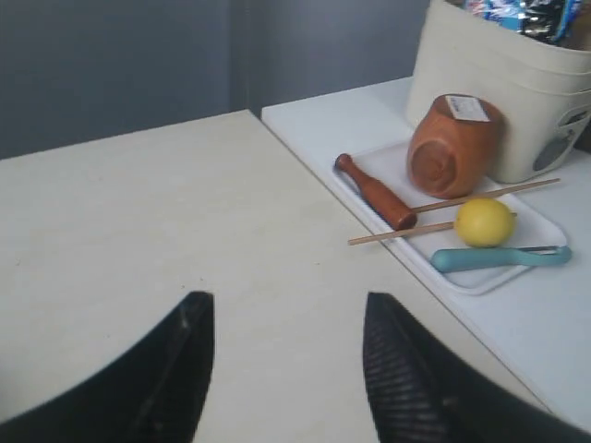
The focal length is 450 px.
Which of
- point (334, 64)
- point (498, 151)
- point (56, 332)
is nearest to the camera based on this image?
point (56, 332)

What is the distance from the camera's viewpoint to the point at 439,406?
0.07 metres

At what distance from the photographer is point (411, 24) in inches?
46.52

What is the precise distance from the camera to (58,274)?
1.543ft

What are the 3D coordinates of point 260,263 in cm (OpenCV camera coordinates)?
(-3.7, 6.7, 50.0)

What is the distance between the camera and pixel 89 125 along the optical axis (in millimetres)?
904

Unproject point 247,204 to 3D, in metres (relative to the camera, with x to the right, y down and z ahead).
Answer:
(-0.059, 0.003, 0.576)

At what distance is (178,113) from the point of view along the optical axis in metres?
1.01

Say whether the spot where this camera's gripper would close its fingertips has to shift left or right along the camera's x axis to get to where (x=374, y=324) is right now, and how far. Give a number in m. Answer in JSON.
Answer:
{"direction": "right", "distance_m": 0.019}

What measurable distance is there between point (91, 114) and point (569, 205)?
0.83 meters

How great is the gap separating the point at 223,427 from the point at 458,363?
0.33 m

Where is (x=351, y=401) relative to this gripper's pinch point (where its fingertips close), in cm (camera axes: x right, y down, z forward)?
(4.9, 13.5, 26.5)

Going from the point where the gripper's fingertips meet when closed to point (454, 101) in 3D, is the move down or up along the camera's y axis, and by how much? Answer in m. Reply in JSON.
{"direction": "up", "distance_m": 0.158}

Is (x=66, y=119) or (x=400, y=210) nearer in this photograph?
(x=400, y=210)

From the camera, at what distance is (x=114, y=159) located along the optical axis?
631 millimetres

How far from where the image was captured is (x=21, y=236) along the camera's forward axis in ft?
1.67

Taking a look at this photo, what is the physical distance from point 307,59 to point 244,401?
919 mm

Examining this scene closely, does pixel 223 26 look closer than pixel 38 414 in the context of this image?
No

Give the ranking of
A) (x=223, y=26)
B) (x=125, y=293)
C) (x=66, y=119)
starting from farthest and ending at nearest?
1. (x=223, y=26)
2. (x=66, y=119)
3. (x=125, y=293)

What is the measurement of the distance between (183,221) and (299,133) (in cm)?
24.5

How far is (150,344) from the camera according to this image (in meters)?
0.09

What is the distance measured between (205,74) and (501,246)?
0.72 meters

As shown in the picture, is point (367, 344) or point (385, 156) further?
point (385, 156)

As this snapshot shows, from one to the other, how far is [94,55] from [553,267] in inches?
31.83

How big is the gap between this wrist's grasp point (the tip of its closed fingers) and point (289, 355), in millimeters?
313

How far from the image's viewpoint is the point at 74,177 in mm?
593

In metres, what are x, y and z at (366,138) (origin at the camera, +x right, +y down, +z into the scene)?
(0.110, -0.097, 0.698)
